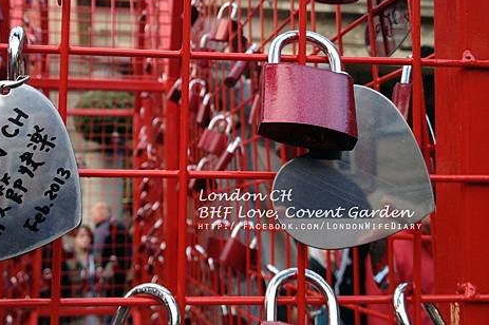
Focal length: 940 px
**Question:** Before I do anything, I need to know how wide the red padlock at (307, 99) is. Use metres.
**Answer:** That'd be about 0.043m.

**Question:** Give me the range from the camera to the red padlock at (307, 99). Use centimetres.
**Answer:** Roughly 37.9cm.

